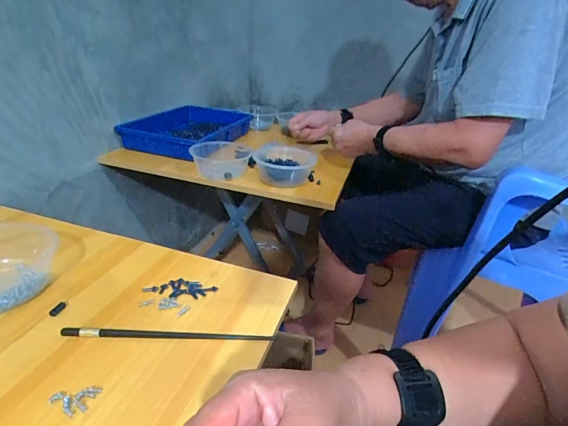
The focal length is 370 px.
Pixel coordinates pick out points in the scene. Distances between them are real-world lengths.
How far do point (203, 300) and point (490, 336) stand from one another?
0.31 m

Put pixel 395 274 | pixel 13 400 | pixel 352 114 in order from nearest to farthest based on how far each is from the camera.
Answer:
pixel 13 400
pixel 352 114
pixel 395 274

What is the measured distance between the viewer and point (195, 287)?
1.562ft

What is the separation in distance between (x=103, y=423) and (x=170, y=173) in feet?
1.88

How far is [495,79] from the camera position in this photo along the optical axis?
57.7 cm

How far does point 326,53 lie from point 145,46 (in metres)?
0.67

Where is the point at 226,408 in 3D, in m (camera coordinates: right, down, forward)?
(-0.032, 0.110, 0.206)

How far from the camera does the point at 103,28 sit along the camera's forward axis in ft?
2.45

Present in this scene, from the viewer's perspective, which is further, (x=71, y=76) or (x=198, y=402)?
(x=71, y=76)

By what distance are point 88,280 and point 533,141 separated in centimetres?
75.5

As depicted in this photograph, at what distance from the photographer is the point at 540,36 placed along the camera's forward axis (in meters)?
0.56

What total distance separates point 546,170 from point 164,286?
699 mm

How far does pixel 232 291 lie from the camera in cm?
48.0

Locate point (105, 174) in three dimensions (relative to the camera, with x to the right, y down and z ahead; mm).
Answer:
(-429, -93, 882)

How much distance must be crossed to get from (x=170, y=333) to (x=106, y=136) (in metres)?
0.61

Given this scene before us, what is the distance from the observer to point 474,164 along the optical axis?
0.65 metres

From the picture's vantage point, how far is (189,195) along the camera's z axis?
1155mm

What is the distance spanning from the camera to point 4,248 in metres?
0.49

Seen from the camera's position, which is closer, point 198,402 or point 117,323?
point 198,402

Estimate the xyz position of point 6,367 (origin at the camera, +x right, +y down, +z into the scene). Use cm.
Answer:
(-26.6, 14.8, 35.3)

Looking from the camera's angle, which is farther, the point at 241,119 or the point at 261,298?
the point at 241,119

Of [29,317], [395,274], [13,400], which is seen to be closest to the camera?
[13,400]

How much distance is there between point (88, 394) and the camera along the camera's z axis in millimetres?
333
